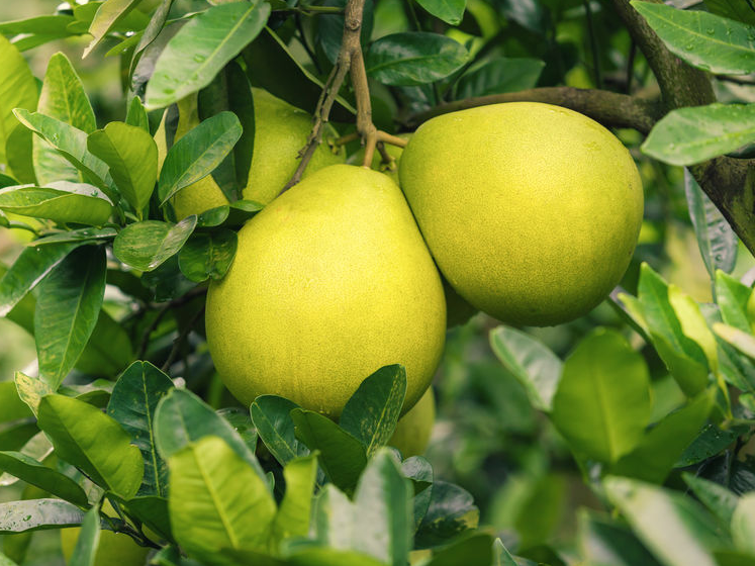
From one end to the other, the green leaf @ (68, 311) is roughly 91 millimeters.
Measured from the camera, the green leaf @ (68, 311) is 724 millimeters away.
Edge to edge, the ripe pomelo on branch @ (326, 294) spans 146 millimeters.
Side to side, the width of the green leaf @ (68, 311) is about 39 millimeters.
From the lens, the ripe pomelo on branch @ (326, 294) is about 668 millimeters away.
